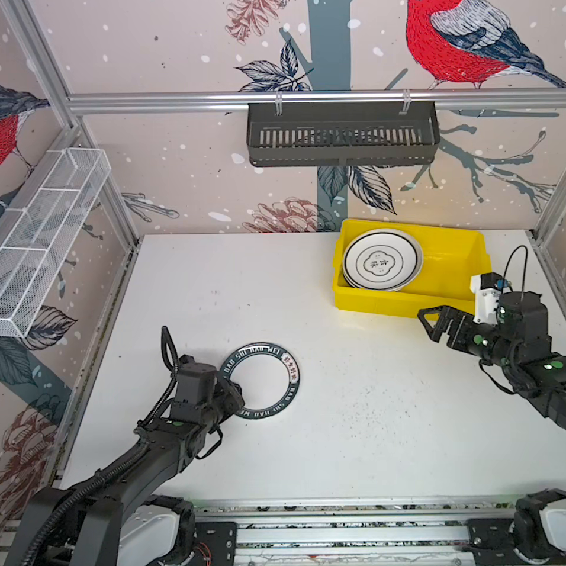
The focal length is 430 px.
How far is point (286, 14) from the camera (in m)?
0.867
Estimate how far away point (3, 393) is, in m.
0.783
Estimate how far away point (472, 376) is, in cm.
97.6
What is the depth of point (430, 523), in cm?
77.8
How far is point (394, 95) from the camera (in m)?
0.963
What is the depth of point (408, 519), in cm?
77.8
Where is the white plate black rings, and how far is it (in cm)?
(378, 260), 110.6 cm
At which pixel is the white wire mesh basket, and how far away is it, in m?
(12, 287), 0.733 m
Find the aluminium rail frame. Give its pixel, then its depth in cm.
(355, 537), 76.2 cm
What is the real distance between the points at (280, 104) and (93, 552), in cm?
83.6
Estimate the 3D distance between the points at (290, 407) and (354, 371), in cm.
16.5
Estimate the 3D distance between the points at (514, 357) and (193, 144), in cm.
87.0
